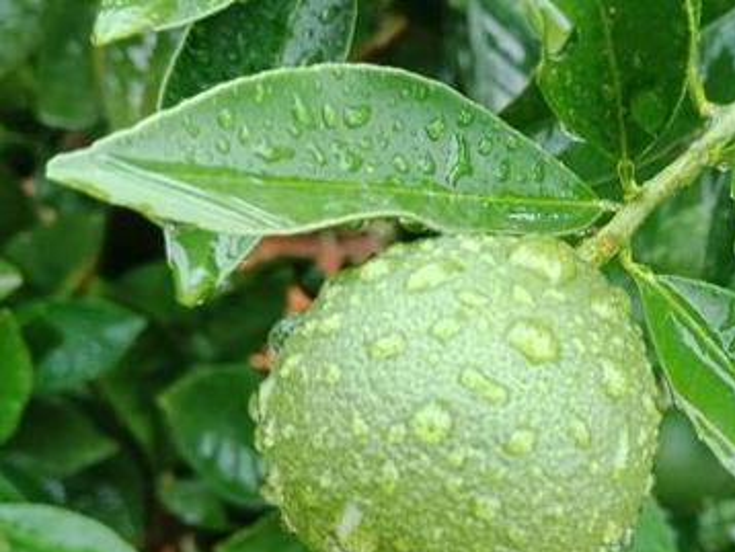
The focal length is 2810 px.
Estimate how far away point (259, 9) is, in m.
0.435
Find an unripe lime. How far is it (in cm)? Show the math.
Position in the image: (460, 425)
Endpoints: (292, 528), (633, 327)
Size in the image = sqrt((633 - 292)^2 + (528 - 327)^2) = 396 px
Physical size: about 4.9 cm
Depth = focal length * physical size / size in the image = 2810 * 4.9 / 396 = 34.8 cm
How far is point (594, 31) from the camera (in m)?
0.391
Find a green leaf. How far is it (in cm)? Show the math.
Position in the image: (331, 159)
Endpoints: (56, 159), (590, 191)
Size in the image = sqrt((590 - 56)^2 + (191 - 159)^2) = 535 px
Physical size: about 7.1 cm
Depth = focal length * physical size / size in the image = 2810 * 7.1 / 535 = 37.3 cm
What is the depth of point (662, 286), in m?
0.384
